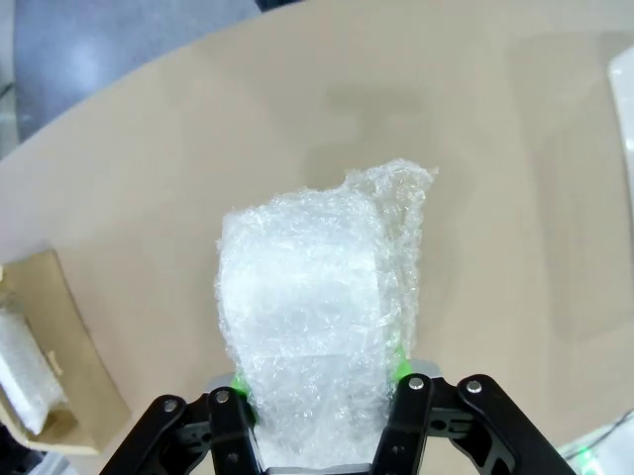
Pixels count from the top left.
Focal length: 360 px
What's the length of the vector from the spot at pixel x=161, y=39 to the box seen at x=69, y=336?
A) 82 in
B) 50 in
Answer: B) 50 in
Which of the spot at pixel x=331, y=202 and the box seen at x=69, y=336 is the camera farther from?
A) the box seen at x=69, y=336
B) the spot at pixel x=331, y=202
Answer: A) the box seen at x=69, y=336
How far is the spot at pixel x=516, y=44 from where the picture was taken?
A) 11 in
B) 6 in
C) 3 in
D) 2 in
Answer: A) 11 in
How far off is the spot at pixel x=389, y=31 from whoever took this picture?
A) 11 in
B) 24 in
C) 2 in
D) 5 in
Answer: A) 11 in
